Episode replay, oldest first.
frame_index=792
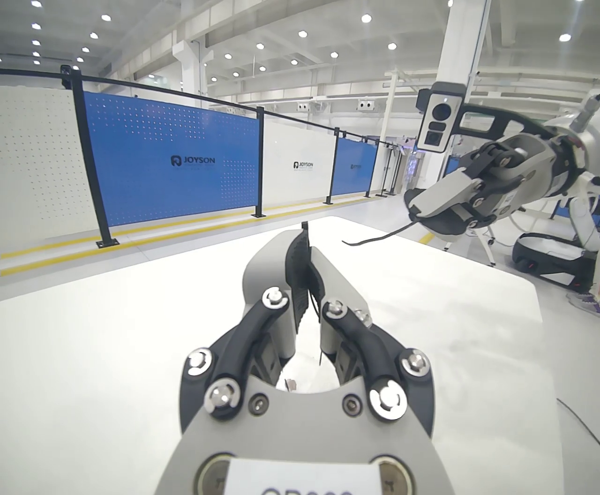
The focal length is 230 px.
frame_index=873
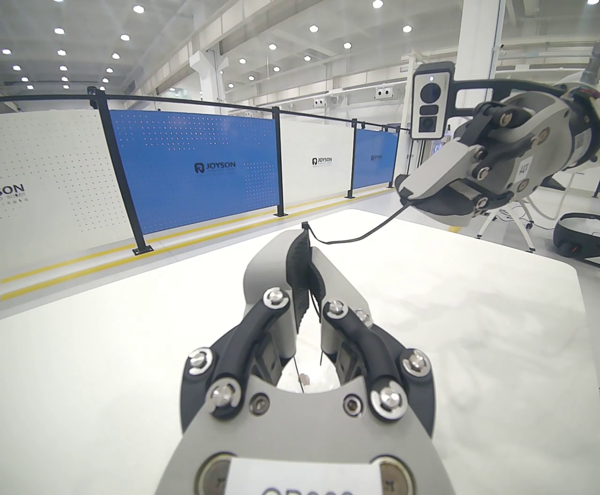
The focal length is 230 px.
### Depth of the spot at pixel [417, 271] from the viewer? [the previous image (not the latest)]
0.5 metres

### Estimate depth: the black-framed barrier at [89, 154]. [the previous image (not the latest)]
1.5 metres

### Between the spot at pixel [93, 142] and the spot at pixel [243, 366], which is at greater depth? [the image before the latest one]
the spot at pixel [93, 142]

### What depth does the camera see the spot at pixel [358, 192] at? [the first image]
4.5 metres

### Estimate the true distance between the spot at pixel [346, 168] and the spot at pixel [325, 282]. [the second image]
3.6 metres

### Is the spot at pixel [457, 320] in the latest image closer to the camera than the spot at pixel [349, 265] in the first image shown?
yes

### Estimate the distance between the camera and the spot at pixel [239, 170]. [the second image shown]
2.3 metres

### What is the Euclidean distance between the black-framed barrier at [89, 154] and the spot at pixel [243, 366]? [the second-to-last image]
2.1 metres

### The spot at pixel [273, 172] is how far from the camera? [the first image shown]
2.8 metres

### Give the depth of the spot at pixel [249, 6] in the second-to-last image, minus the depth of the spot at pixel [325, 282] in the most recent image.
3.4 metres

